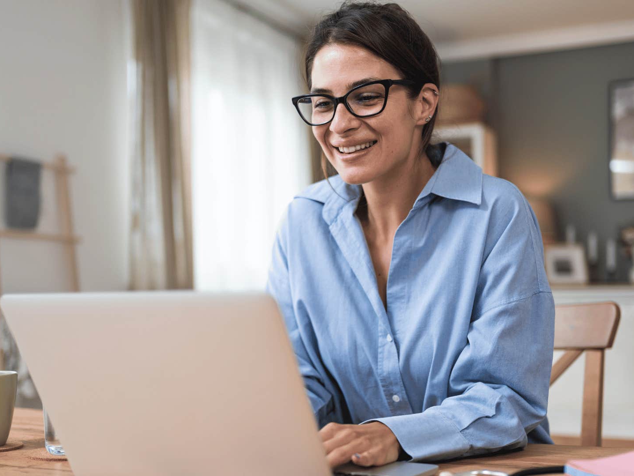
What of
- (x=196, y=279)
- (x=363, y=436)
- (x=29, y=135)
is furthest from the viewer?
(x=196, y=279)

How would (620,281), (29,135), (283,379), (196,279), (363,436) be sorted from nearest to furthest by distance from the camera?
(283,379), (363,436), (29,135), (196,279), (620,281)

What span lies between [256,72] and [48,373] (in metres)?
4.30

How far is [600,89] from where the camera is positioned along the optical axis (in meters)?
5.38

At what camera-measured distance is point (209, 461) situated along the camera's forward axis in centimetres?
69

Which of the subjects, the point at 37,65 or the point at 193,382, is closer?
the point at 193,382

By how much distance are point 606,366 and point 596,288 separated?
1.51 metres

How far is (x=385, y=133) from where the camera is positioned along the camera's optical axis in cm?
113

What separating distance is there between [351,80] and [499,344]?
0.44 m

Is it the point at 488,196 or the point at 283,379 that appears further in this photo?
the point at 488,196

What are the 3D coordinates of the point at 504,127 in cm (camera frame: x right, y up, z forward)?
(140, 82, 565)

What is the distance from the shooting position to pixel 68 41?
11.6 ft

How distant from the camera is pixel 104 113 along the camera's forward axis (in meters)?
3.74

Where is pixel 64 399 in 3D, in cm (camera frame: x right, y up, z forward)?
(-25, -16, 75)

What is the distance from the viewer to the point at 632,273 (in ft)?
16.5

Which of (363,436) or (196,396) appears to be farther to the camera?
(363,436)

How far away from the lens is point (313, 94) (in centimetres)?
113

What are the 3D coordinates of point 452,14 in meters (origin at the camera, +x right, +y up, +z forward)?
(0.91, 1.49, 5.06)

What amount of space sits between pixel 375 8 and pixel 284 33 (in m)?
4.29

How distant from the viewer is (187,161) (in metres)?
3.99

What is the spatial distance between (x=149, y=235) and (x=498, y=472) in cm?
324

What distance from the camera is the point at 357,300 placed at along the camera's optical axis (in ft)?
3.84

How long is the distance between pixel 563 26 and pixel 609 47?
1.24ft
